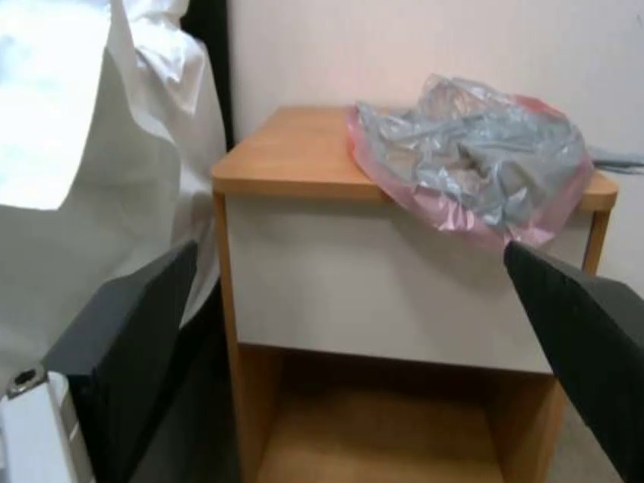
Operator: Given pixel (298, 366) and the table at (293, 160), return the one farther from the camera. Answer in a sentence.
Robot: Pixel (298, 366) is the more distant one.
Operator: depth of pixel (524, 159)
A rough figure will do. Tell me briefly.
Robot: Maybe 32 centimeters.
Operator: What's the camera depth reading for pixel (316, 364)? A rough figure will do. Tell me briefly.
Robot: 73 centimeters, roughly.
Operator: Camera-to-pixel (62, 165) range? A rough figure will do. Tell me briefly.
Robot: Maybe 12 centimeters.
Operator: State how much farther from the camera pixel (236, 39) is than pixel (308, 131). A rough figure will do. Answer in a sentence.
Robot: Depth difference is 13 centimeters.
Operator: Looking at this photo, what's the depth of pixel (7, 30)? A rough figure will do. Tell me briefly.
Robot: 12 centimeters, roughly.
